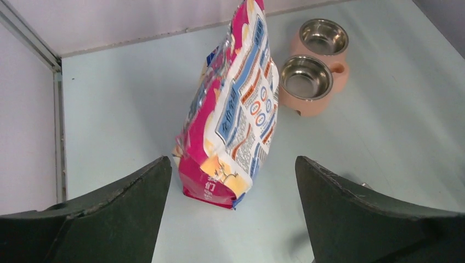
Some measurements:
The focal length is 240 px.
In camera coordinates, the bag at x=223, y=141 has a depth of 292 millimeters.
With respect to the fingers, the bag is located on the left.
